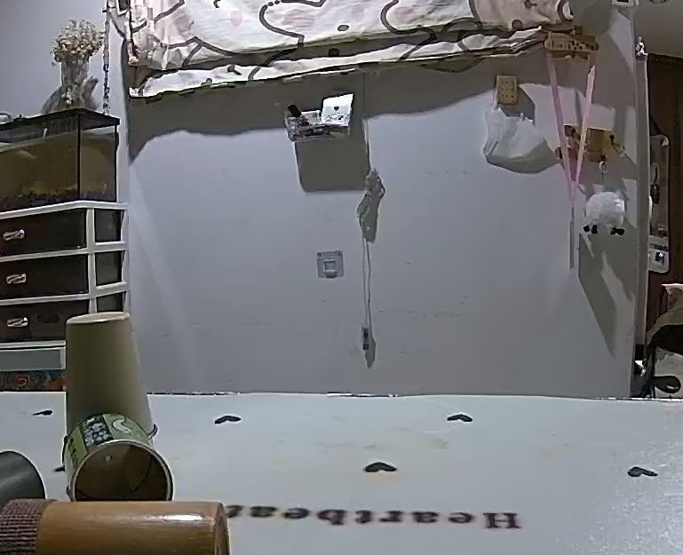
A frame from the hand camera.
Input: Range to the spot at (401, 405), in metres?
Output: Approx. 0.733 metres
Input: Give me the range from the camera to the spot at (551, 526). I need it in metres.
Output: Approx. 0.415 metres
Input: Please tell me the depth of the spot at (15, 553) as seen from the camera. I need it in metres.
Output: Approx. 0.279 metres
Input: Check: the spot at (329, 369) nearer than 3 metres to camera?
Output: Yes
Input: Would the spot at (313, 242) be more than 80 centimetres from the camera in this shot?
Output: Yes
